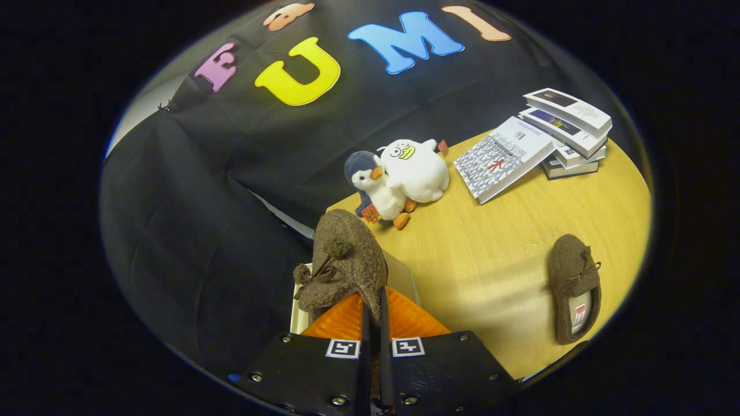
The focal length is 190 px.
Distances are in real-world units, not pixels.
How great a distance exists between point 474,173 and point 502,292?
310 mm

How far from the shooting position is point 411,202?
504mm

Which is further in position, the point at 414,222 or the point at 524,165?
the point at 414,222

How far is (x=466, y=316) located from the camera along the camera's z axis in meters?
0.272

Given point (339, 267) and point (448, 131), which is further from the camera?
point (448, 131)

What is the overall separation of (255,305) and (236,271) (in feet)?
0.659

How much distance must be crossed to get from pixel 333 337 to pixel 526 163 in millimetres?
444

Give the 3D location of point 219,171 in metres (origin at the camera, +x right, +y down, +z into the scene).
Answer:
(-0.776, -0.249, 0.688)

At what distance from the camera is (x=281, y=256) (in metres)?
0.863

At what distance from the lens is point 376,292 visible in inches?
4.96

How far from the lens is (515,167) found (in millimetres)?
305

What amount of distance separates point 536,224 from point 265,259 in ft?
3.331

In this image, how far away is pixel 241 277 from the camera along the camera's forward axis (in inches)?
25.64

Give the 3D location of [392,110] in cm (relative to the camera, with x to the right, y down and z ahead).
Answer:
(6.2, -43.9, 59.4)

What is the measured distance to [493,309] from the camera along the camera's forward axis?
247mm

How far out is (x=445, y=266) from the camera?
0.364 metres

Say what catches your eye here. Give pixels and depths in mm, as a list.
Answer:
- brown slipper (346, 263): 144 mm
- wooden table (491, 254): 312 mm
- storage box (299, 315): 291 mm

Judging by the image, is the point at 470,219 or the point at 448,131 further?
the point at 448,131
